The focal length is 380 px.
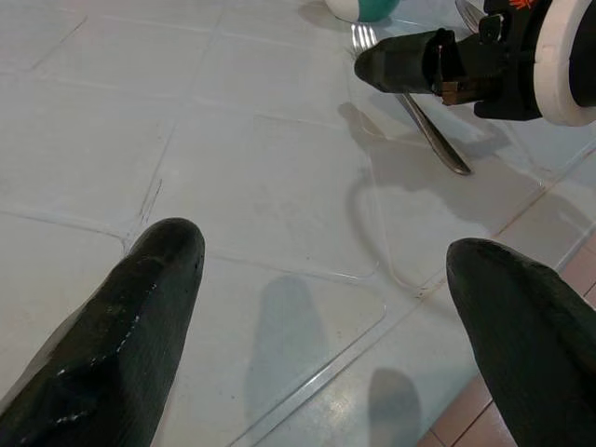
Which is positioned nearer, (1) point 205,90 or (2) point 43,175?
(2) point 43,175

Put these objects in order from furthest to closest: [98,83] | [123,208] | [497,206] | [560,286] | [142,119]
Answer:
[98,83] > [142,119] > [497,206] > [123,208] > [560,286]

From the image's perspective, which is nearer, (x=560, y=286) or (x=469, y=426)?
(x=560, y=286)

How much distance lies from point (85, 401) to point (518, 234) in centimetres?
19.8

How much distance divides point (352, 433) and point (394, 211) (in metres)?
0.106

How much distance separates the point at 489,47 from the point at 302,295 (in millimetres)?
136

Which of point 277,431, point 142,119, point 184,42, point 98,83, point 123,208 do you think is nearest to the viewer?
point 277,431

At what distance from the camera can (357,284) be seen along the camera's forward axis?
0.161 m

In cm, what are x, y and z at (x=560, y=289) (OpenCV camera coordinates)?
(4.8, 1.3, 7.0)

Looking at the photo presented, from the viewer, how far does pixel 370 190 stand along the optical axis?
0.201 m

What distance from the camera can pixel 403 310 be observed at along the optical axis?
0.154m

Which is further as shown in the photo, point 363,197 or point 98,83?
point 98,83

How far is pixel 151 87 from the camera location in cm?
25.1

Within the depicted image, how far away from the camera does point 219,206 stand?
0.600 ft

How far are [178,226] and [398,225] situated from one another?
122mm

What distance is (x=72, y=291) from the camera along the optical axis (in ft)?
0.477

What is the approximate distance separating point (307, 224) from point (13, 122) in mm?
182

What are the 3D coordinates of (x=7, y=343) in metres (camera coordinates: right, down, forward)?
(-0.102, 0.043, 0.130)

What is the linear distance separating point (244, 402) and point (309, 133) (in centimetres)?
15.7

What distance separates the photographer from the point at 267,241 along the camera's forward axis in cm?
17.1

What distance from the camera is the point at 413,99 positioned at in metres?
0.268

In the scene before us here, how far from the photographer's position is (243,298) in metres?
0.151

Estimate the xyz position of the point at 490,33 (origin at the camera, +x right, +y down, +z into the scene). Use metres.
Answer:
(0.081, -0.080, 0.161)
